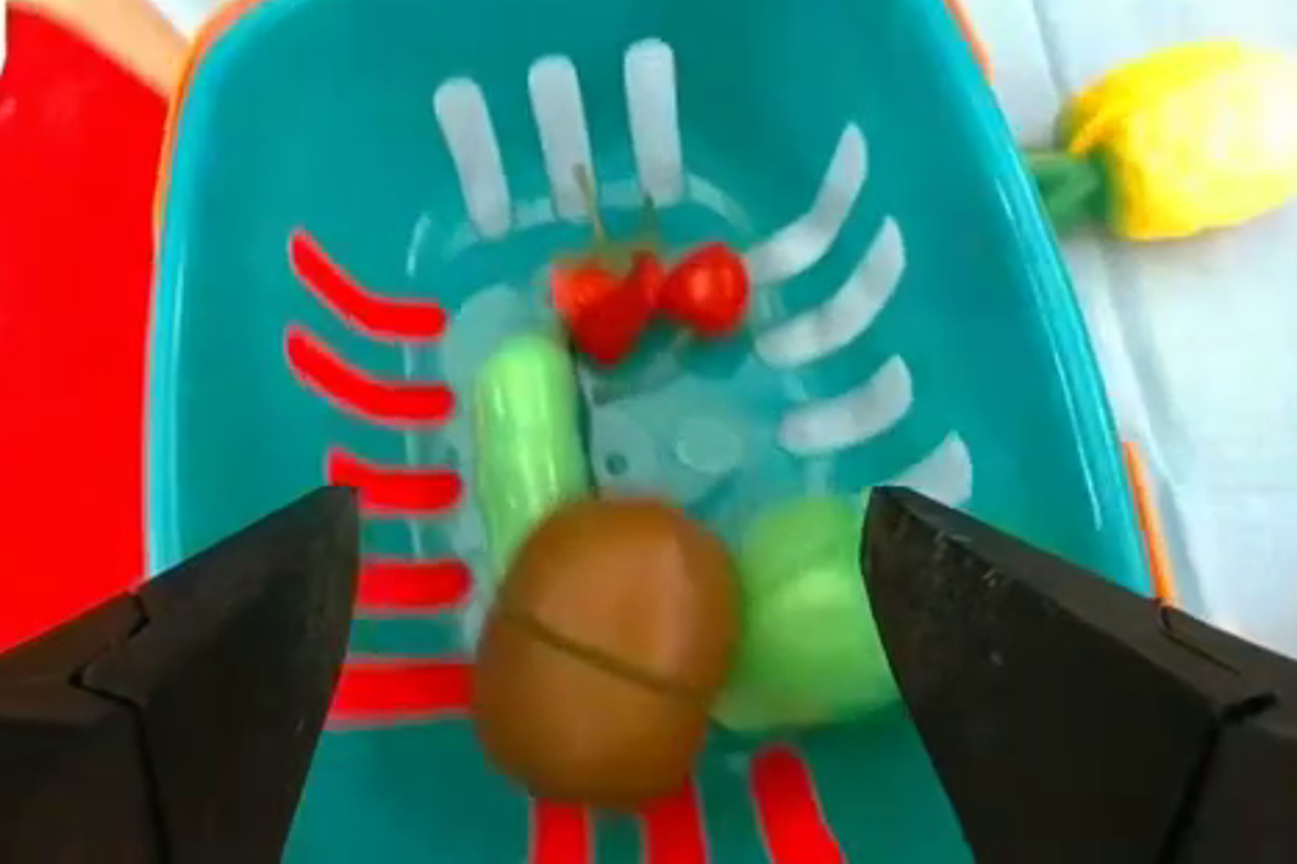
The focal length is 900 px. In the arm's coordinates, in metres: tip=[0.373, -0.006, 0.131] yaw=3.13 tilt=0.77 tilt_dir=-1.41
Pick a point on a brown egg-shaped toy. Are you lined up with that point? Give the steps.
Brown egg-shaped toy: pixel (612, 629)
Going straight down, the gripper lands at: (647, 613)
Gap right in the image ≈ -0.007 m
Gap up in the image ≈ -0.003 m
Image right, in the arm's axes = (cos(yaw), sin(yaw)) = (cos(3.13), sin(3.13)) = (-1.000, 0.012)
Image up, in the arm's axes = (-sin(yaw), cos(yaw)) = (-0.012, -1.000)
Move = gap right * image right + gap up * image up = -0.007 * (-1.000, 0.012) + (-0.003) * (-0.012, -1.000) = (0.007, 0.003) m
Goal = tip + move = (0.373, -0.006) + (0.007, 0.003) = (0.380, -0.003) m
Distance to move = sqrt(0.007^2 + 0.003^2) = 0.008 m
Lined up (within 0.02 m)? 0.008 < 0.02, so yes
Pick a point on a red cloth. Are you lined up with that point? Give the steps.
Red cloth: pixel (37, 476)
Going straight down, the gripper lands at: (647, 613)
Gap right in the image ≈ -0.182 m
Gap up in the image ≈ 0.052 m
Image right, in the arm's axes = (cos(yaw), sin(yaw)) = (cos(3.13), sin(3.13)) = (-1.000, 0.012)
Image up, in the arm's axes = (-sin(yaw), cos(yaw)) = (-0.012, -1.000)
Move = gap right * image right + gap up * image up = -0.182 * (-1.000, 0.012) + 0.052 * (-0.012, -1.000) = (0.181, -0.054) m
Goal = tip + move = (0.373, -0.006) + (0.181, -0.054) = (0.554, -0.060) m
Distance to move = sqrt(0.181^2 + (-0.054)^2) = 0.189 m
Lined up (within 0.02 m)? 0.189 >= 0.02, so no
